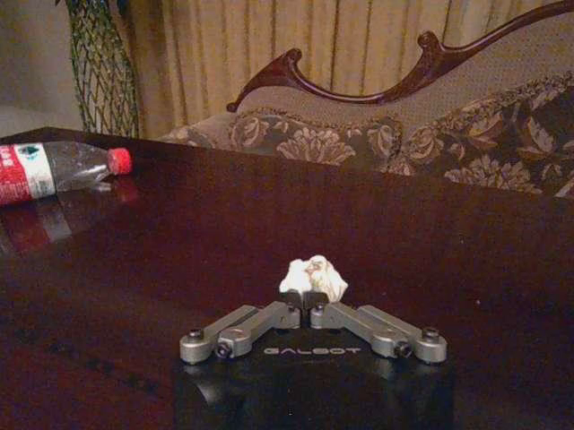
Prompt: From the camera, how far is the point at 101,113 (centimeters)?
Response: 200.3 cm

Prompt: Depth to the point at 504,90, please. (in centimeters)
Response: 120.7 cm

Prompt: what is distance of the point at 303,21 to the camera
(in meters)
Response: 1.984 m

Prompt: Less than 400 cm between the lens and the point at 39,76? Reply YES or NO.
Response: YES

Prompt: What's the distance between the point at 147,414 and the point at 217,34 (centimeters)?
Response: 239.5 cm

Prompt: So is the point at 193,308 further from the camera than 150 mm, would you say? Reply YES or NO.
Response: YES

